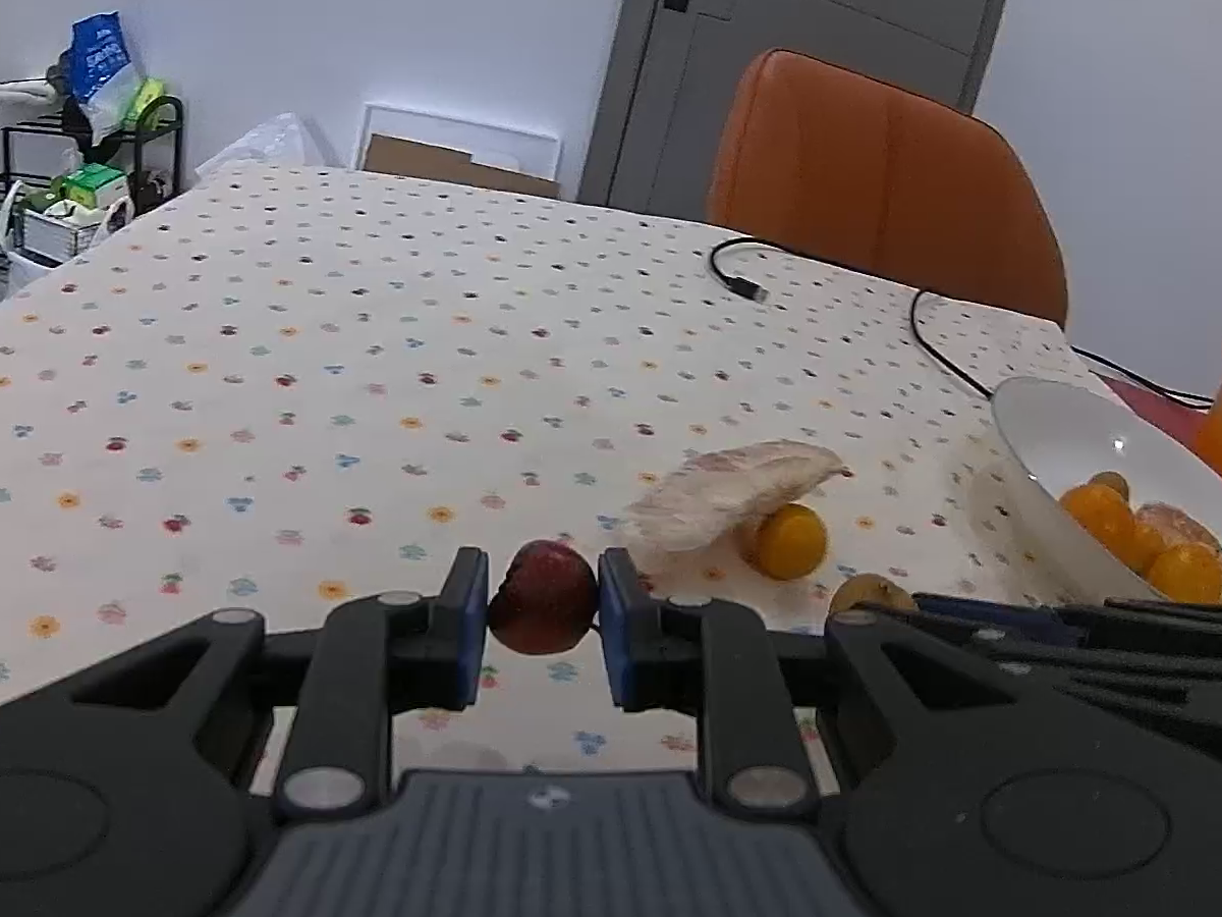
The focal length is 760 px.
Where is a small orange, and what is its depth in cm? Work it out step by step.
Pixel: (784, 545)
Opposite edges: (751, 566), (823, 523)
Size in pixels = √((823 − 751)² + (566 − 523)²) = 84 px
Physical size ≈ 2.7 cm
Depth = focal length × physical size / size in pixels = 760 × 2.7 / 84 = 24.4 cm
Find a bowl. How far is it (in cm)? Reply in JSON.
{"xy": [1061, 430], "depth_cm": 33.8}
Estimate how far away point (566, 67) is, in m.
1.590
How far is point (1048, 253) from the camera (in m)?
0.682
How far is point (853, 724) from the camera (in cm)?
7.7
